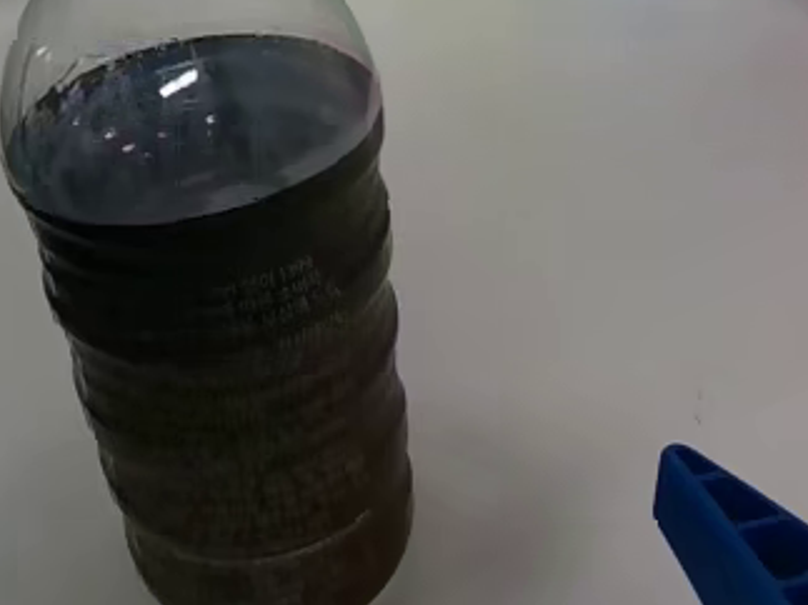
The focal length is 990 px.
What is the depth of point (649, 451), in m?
0.25
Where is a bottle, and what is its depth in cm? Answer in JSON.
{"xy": [213, 251], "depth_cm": 15.6}
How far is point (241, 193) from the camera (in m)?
0.15
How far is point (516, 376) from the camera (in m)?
0.28
